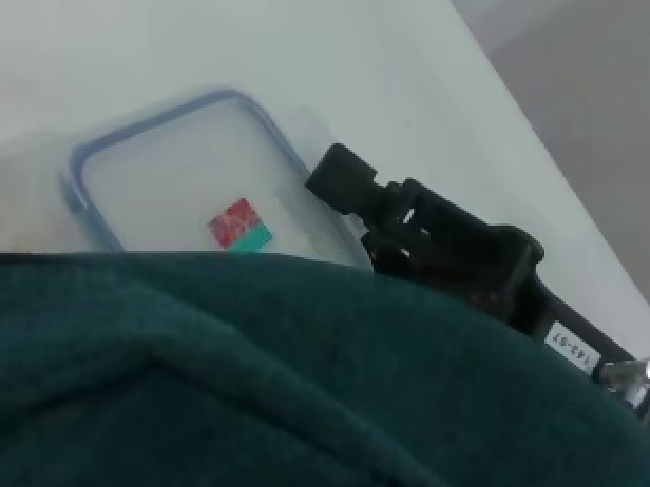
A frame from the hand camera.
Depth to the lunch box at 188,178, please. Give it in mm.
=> About 513 millimetres from the camera.
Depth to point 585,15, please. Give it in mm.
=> About 1540 millimetres from the camera.
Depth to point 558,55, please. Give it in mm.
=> About 1568 millimetres from the camera.
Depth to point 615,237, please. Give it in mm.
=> About 1588 millimetres from the camera.
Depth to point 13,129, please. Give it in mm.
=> About 442 millimetres from the camera.
